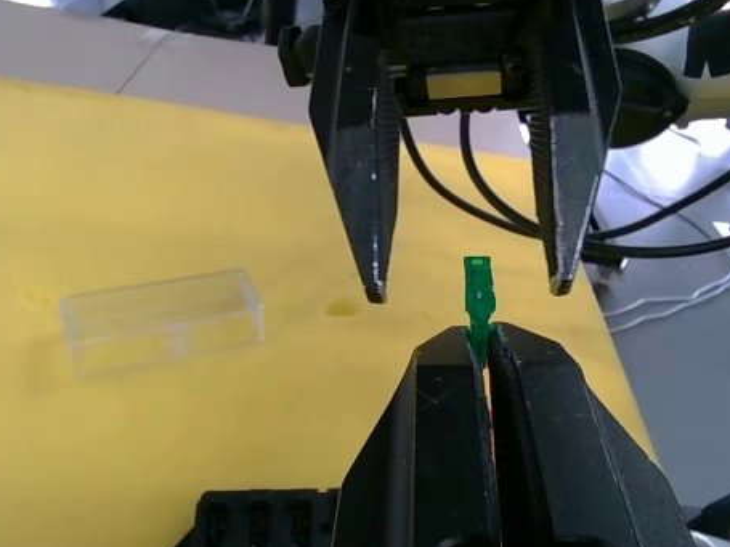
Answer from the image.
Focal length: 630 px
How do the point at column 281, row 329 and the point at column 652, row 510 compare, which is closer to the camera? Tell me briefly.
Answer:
Looks like the point at column 652, row 510.
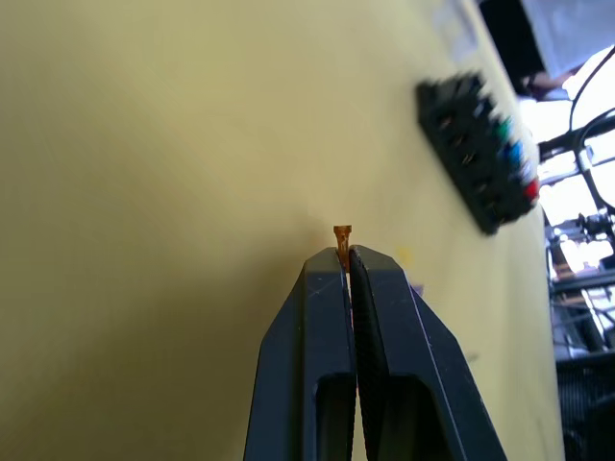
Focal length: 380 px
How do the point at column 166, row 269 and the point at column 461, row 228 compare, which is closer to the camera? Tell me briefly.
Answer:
Looks like the point at column 166, row 269.
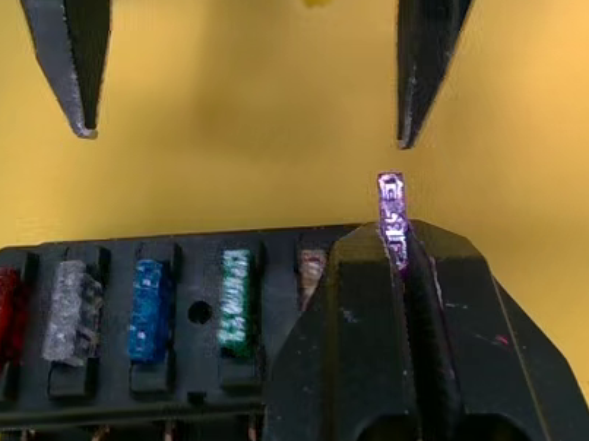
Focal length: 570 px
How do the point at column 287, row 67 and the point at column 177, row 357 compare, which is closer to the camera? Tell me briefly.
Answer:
Looks like the point at column 177, row 357.
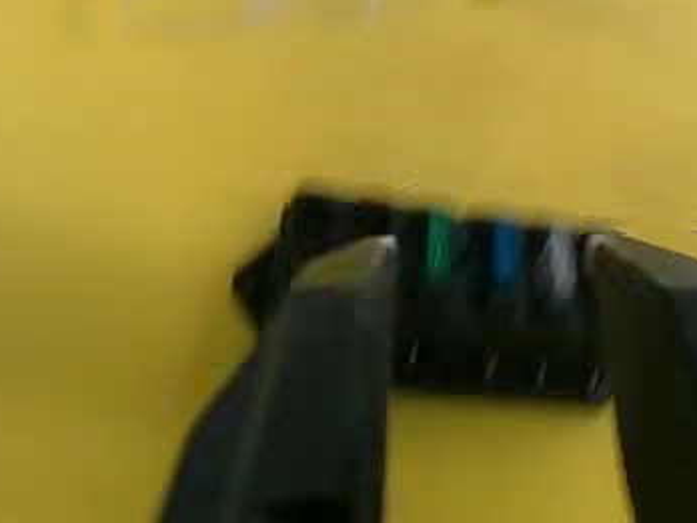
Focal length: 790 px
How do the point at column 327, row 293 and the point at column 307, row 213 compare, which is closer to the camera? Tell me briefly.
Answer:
Looks like the point at column 327, row 293.
